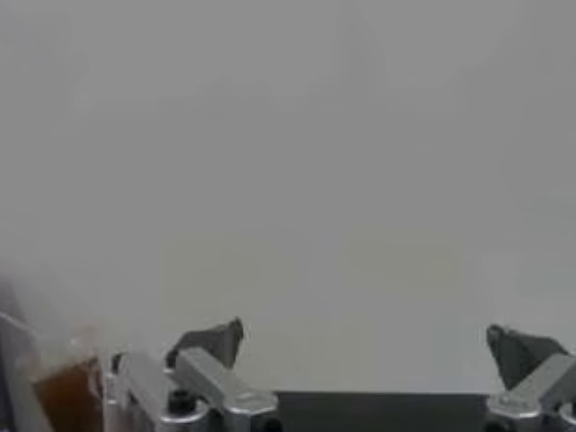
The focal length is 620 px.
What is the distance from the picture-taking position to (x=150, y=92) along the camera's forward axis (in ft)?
2.559

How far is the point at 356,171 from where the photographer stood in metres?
0.724

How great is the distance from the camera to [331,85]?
28.25 inches

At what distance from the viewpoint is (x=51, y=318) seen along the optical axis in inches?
33.96

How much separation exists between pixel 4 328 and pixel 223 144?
39.4cm

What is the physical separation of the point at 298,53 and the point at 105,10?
0.255 m

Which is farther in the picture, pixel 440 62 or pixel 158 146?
pixel 158 146

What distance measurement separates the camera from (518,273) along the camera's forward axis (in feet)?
2.262

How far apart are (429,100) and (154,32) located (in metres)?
0.349

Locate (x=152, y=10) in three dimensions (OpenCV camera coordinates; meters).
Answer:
(-0.166, -0.254, 0.763)

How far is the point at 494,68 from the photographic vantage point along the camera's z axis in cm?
66.5

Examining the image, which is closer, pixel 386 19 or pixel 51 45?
pixel 386 19

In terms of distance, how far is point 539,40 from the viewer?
64.8 cm

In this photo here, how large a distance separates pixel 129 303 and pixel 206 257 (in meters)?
0.126

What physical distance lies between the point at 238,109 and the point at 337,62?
0.134m

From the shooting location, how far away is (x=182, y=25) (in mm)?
756

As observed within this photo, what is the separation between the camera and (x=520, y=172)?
0.674 meters

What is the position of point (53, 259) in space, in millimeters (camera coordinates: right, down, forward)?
(-309, 56, 850)

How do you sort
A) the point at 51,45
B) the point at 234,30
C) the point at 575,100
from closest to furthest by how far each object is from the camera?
1. the point at 575,100
2. the point at 234,30
3. the point at 51,45

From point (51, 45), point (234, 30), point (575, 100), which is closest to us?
point (575, 100)

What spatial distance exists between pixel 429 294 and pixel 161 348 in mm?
354

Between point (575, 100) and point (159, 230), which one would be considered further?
point (159, 230)

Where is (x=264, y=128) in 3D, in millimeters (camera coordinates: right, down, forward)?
(-27, -107, 747)
